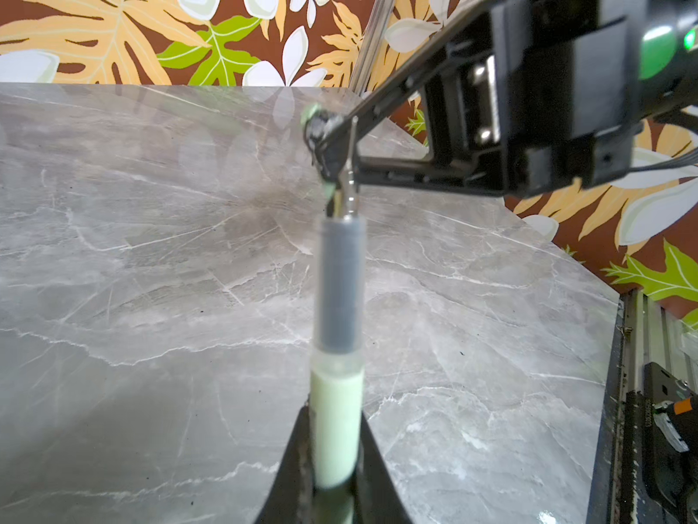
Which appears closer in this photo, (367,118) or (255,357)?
(367,118)

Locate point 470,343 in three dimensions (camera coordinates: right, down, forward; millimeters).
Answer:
(133, 84, 337)

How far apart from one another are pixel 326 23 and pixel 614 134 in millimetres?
673

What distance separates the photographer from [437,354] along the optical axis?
1.014 ft

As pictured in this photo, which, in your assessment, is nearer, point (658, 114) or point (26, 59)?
point (658, 114)

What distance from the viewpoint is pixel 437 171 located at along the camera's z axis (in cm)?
13.0

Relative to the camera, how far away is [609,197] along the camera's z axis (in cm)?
55.7

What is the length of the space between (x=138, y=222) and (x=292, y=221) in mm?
160

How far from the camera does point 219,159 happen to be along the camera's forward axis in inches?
14.95

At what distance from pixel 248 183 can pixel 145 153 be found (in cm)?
12.3

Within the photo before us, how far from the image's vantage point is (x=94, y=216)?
25.9 centimetres

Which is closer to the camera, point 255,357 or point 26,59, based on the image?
point 255,357

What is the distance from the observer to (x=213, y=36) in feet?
1.528

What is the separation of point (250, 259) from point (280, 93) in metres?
0.437

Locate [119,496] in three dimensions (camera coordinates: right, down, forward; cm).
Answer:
(-13.0, 12.3, 15.8)

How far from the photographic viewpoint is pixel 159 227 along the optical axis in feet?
0.914

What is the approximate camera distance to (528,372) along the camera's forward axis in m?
0.342

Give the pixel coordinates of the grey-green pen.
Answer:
(337, 295)
